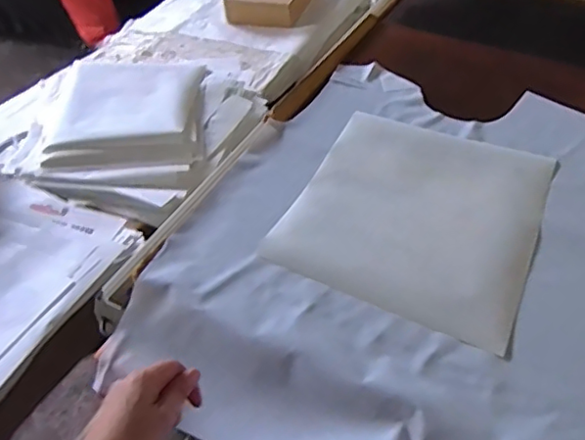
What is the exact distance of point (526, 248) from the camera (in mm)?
735

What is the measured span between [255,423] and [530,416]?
0.280m

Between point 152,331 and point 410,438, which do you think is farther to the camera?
point 152,331

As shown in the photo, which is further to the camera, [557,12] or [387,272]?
[557,12]

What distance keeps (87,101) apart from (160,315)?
71.6 centimetres

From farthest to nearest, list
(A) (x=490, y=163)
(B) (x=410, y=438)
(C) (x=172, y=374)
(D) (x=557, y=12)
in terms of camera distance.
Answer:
(D) (x=557, y=12), (A) (x=490, y=163), (B) (x=410, y=438), (C) (x=172, y=374)

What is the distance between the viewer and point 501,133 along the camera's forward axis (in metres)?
0.897

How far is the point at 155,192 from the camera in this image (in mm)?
1095

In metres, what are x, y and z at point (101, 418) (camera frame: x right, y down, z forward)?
(-0.151, 0.157, 0.455)

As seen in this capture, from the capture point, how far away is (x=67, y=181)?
44.08 inches

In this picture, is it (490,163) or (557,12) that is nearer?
(490,163)

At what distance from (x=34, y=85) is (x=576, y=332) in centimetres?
136.9

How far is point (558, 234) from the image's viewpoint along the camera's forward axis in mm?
750

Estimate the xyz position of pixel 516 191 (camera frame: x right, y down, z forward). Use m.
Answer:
(0.311, -0.040, 0.810)

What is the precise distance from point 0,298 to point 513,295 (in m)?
0.754

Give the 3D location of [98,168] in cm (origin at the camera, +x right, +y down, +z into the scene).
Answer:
(-38.3, -10.2, 113.5)

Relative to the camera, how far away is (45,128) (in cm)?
122.5

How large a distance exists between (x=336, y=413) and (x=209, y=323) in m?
0.178

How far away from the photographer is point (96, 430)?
448 millimetres

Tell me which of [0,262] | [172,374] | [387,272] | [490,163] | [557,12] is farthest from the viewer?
[557,12]

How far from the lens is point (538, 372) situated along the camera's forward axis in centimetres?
61.9

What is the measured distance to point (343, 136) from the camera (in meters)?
0.898

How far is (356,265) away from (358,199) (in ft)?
0.385
